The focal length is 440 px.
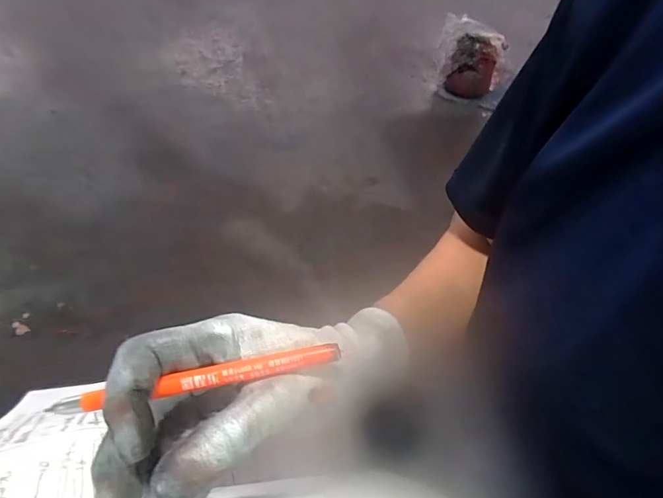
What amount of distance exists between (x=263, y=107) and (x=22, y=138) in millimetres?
678

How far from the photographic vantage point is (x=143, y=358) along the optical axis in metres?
0.197

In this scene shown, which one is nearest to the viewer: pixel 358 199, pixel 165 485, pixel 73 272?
pixel 165 485

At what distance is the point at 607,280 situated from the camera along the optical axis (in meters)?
0.183

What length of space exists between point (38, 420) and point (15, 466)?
63mm

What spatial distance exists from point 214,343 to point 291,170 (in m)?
1.107

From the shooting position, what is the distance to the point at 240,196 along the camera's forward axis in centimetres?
120.5

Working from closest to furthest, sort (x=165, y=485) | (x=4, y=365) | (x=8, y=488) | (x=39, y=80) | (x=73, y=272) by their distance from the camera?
(x=165, y=485)
(x=8, y=488)
(x=4, y=365)
(x=73, y=272)
(x=39, y=80)

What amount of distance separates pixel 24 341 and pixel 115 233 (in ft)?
0.941

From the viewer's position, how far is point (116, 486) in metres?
0.179

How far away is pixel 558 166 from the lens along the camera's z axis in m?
0.213

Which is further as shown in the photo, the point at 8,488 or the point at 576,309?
the point at 8,488

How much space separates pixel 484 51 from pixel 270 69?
0.737 m

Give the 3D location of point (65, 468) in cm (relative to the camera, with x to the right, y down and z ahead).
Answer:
(-18.2, 15.0, 30.0)

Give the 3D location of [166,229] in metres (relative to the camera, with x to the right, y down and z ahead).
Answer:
(-0.385, -0.044, 1.046)

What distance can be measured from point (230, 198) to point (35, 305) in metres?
0.505

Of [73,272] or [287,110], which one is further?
[287,110]

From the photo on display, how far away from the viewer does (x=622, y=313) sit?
0.173m

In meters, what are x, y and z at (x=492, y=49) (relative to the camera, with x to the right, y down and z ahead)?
(0.505, -0.624, 1.390)

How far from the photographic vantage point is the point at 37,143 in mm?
1240

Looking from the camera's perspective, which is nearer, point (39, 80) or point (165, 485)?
point (165, 485)

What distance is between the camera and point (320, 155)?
1.339 meters

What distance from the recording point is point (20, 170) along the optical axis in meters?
1.237
